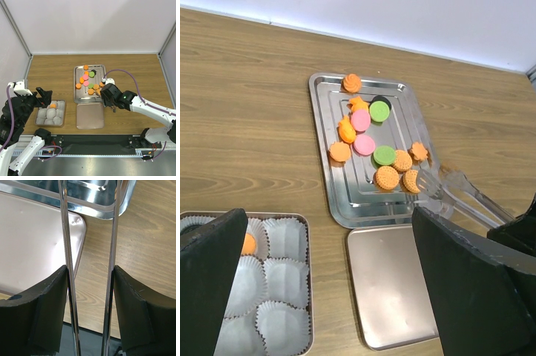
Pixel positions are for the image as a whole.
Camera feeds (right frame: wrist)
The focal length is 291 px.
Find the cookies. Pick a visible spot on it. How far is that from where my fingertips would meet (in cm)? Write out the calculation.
Where the fingertips would meet: at (327, 214), depth ≈ 14.9 cm
Cookies: at (364, 144), depth ≈ 56.7 cm
Forward = object depth - fingertip depth = 56.7 - 14.9 = 41.8 cm
Right of the fingertips ≈ 6.6 cm
Down from the fingertips ≈ -8.8 cm
Total distance = √(forward² + right² + down²) = √(41.8² + 6.6² + (-8.8)²) = 43.2 cm
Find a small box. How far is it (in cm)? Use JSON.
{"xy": [310, 283], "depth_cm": 40.2}
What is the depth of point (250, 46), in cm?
60.2
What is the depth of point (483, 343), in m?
0.082
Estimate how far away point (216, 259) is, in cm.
11.3
